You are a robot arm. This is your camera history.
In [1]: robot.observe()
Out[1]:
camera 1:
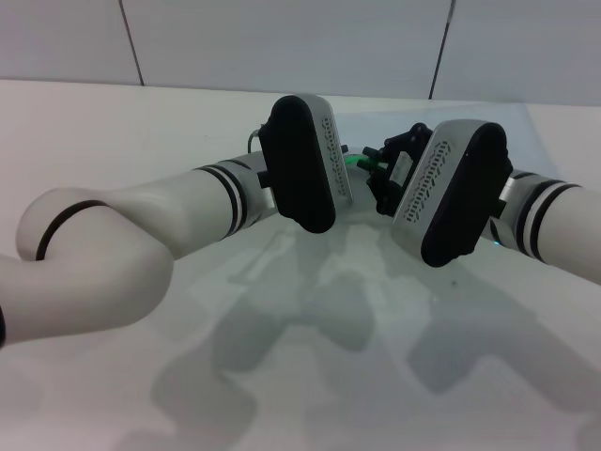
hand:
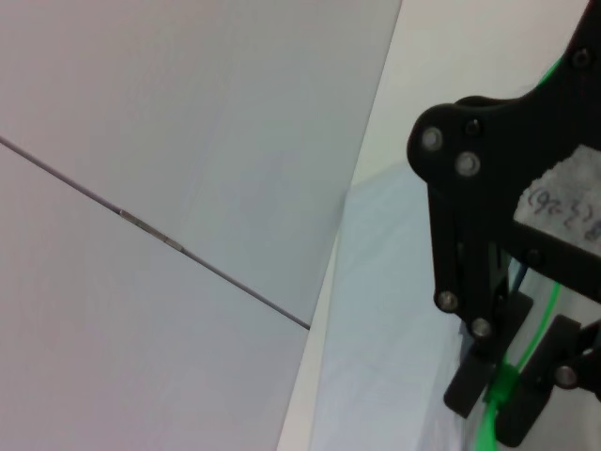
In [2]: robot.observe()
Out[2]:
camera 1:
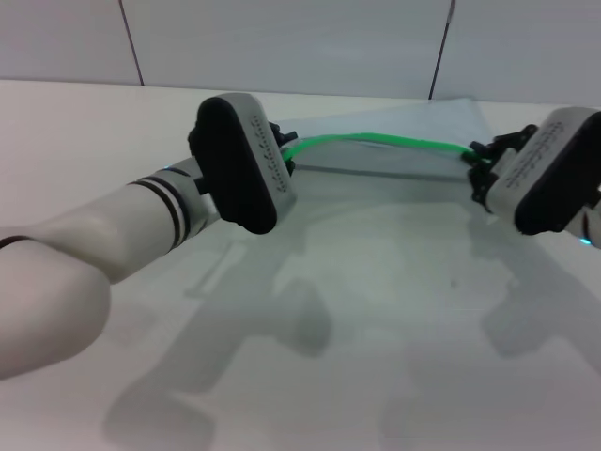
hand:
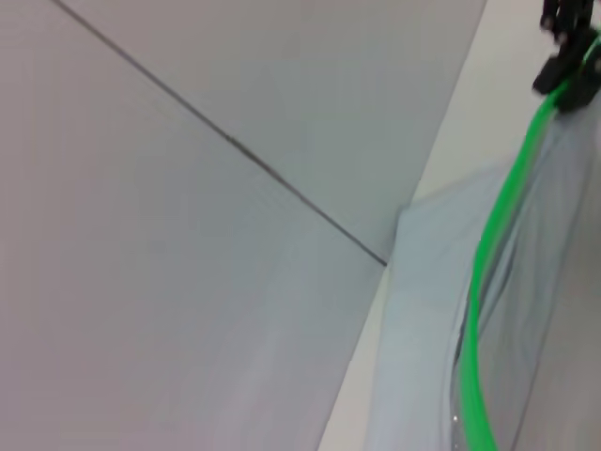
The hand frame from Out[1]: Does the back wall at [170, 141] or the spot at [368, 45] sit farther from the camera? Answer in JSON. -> {"estimate": "spot at [368, 45]"}
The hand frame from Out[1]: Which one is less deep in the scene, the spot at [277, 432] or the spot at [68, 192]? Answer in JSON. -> {"estimate": "spot at [68, 192]"}
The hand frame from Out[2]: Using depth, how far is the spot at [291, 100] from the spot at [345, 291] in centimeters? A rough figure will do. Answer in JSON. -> {"estimate_cm": 15}
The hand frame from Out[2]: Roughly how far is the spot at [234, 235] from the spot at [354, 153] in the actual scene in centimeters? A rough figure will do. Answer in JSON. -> {"estimate_cm": 13}
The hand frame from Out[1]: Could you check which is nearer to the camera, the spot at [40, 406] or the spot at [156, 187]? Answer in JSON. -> {"estimate": "spot at [40, 406]"}
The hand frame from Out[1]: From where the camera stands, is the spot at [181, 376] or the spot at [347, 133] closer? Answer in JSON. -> {"estimate": "spot at [181, 376]"}
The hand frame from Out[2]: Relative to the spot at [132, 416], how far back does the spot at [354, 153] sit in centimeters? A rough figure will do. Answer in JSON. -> {"estimate_cm": 11}
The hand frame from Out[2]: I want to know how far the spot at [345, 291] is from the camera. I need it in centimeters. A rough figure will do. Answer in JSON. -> {"estimate_cm": 45}
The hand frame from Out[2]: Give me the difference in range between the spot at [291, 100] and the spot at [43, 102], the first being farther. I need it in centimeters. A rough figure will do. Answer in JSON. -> {"estimate_cm": 10}
